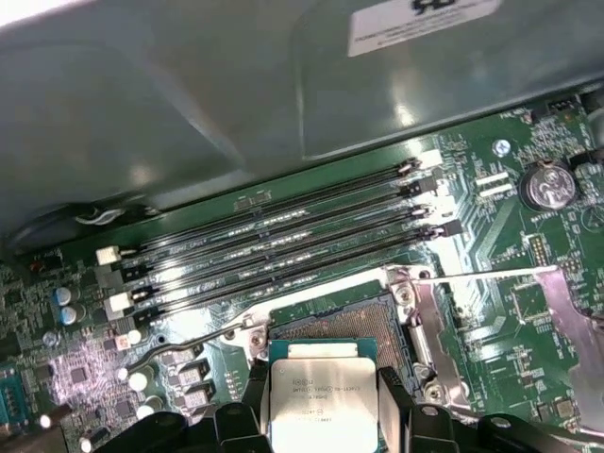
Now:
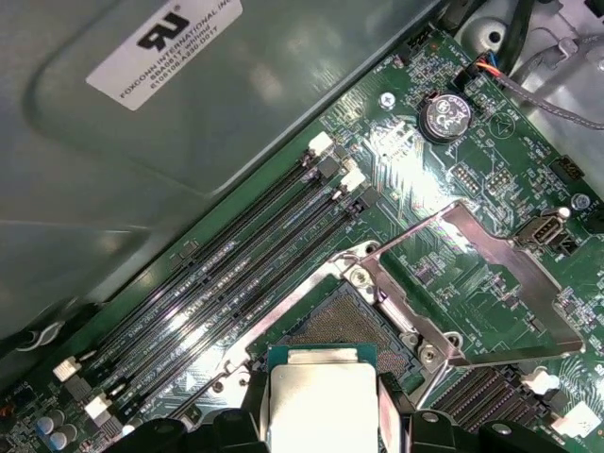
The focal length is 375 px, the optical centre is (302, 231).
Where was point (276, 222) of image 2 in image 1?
[351, 211]
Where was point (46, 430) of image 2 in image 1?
[61, 301]
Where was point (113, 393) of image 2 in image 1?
[135, 296]
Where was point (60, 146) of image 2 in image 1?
[281, 59]
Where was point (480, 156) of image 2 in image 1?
[562, 237]
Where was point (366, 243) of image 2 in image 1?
[422, 268]
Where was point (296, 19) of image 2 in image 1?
[507, 40]
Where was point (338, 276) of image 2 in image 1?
[384, 285]
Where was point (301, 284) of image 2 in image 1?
[347, 277]
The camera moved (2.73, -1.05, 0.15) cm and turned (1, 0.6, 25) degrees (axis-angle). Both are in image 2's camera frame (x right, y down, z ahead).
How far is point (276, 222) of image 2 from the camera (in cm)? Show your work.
Same point in image 1: (351, 211)
Lens distortion: small
With the camera's turn undone = (351, 211) rotated by (-1, -0.6, -25) degrees = (335, 199)
Parallax in x = 335 − 276 = 59 px
Pixels from centre = 335 − 302 = 33 px
Depth = (focal length × move right − pixels from centre × move ahead) ÷ parallax = (375 × 2.73 − 33 × 0.15) ÷ 59 = (1023.75 − 4.95) ÷ 59 = 1018.8 ÷ 59 = 17.3 cm
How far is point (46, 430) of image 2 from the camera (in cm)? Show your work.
Same point in image 1: (61, 301)
Lens distortion: small
With the camera's turn undone = (61, 301) rotated by (-1, -0.6, -25) degrees = (108, 406)
Parallax in x = 108 − 46 = 62 px
Pixels from centre = 108 − 302 = -194 px
Depth = (focal length × move right − pixels from centre × move ahead) ÷ parallax = (375 × 2.73 − (-194) × 0.15) ÷ 62 = (1023.75 − (-29.1)) ÷ 62 = 1052.85 ÷ 62 = 17.0 cm
